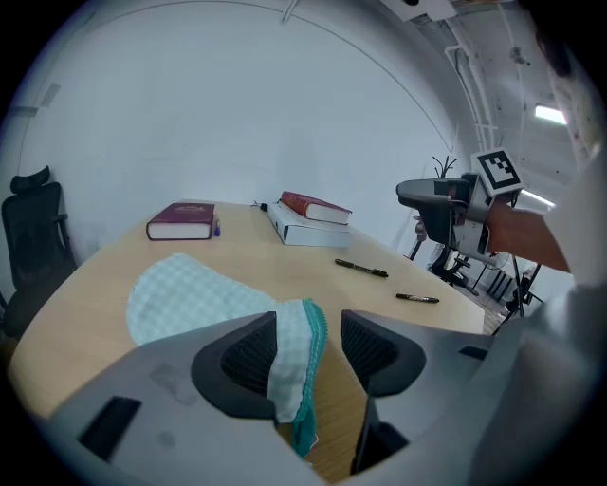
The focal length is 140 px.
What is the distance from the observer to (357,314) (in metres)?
0.083

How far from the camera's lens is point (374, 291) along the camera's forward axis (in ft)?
0.925

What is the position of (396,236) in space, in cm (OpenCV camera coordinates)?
(105.7, -7.2, 151.5)

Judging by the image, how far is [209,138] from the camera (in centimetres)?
54.7

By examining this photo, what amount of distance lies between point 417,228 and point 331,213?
1434 millimetres

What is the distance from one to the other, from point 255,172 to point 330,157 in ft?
1.584

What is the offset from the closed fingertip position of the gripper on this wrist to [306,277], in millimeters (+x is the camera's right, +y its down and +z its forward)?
(-7, 16, 172)

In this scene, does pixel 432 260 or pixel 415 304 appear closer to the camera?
pixel 415 304

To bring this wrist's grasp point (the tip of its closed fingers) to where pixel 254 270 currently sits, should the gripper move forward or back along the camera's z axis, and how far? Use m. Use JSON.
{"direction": "forward", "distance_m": 0.153}

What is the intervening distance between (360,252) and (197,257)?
18.56 inches

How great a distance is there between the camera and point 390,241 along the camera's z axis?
150.2 centimetres

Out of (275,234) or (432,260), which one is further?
(432,260)

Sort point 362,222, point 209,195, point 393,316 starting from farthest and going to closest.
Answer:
point 362,222 > point 209,195 > point 393,316

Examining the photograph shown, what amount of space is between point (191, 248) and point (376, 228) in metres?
1.405

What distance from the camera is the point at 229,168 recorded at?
661mm

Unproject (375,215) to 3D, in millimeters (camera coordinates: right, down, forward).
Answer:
(630, -249, 1232)

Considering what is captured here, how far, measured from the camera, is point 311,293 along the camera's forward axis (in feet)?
0.787

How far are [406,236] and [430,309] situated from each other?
1.695 metres

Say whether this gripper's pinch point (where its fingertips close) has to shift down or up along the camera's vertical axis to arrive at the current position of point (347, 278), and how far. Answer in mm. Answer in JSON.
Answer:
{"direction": "down", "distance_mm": 27}

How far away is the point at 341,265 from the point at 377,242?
0.411 metres

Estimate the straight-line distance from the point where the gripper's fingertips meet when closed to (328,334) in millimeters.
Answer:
94

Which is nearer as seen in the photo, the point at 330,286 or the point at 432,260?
the point at 330,286

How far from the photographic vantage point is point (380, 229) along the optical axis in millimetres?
1342

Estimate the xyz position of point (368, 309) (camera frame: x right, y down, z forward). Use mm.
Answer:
(109, 118, 228)

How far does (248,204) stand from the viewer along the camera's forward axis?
78.7cm

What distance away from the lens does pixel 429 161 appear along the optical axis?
1237 millimetres

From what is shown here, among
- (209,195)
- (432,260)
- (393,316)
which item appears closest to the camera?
(393,316)
